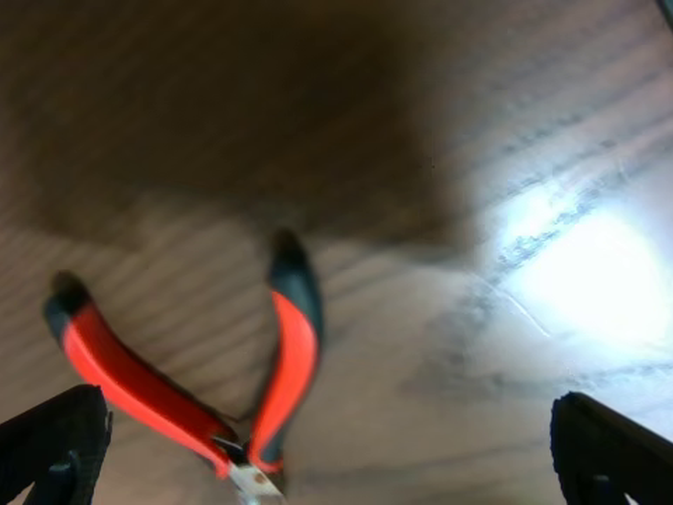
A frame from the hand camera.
pliers pixel - [293, 365]
